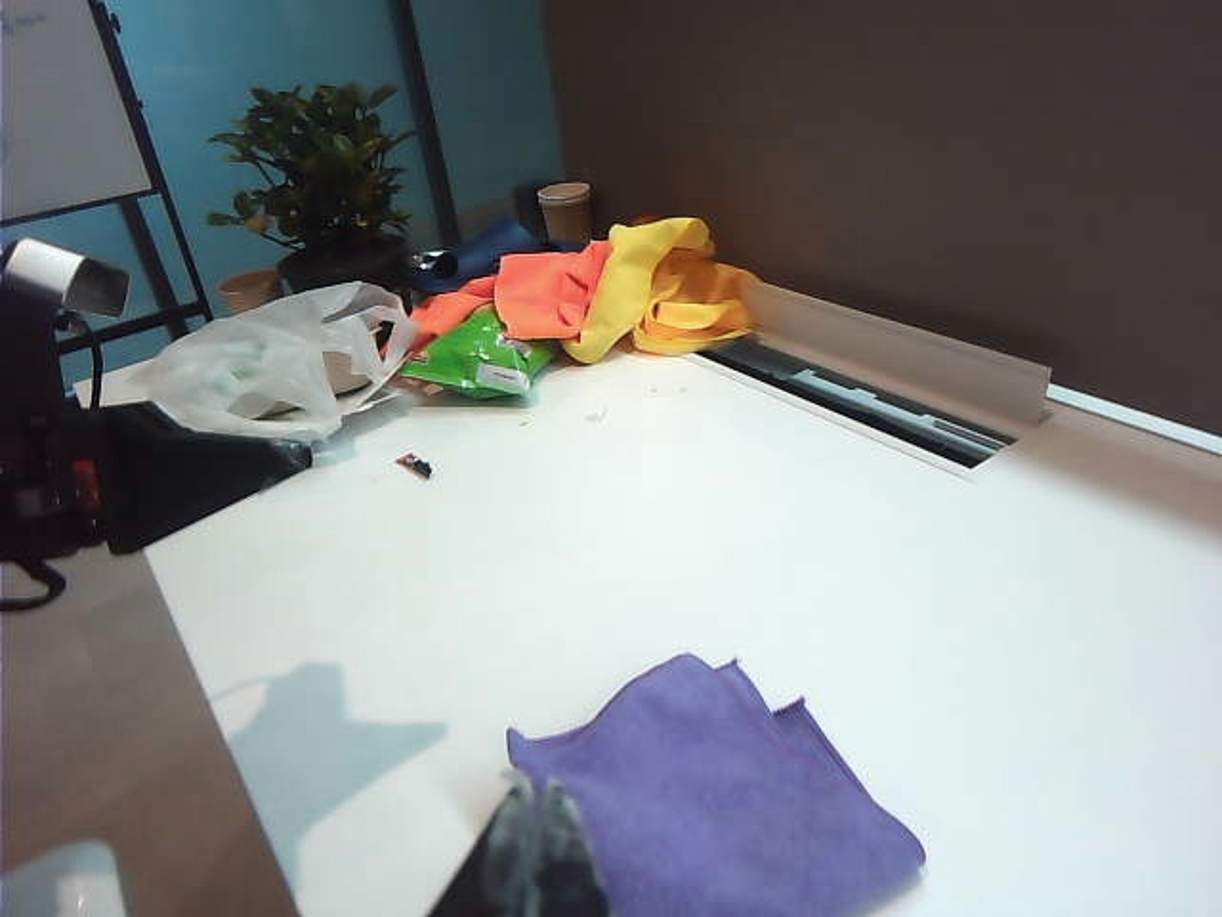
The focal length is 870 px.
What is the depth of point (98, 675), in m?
0.623
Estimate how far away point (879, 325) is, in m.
0.846
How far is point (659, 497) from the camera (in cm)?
72.5
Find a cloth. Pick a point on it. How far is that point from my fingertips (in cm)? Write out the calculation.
Where the fingertips would meet: pixel (540, 794), depth: about 9.6 cm
Cloth: pixel (545, 291), depth: about 97.8 cm
Forward = object depth - fingertip depth = 97.8 - 9.6 = 88.2 cm
Right of the fingertips: about -7.8 cm
Down from the fingertips: about -22.3 cm
Total distance = sqrt(forward^2 + right^2 + down^2) = sqrt(88.2^2 + (-7.8)^2 + (-22.3)^2) = 91.3 cm
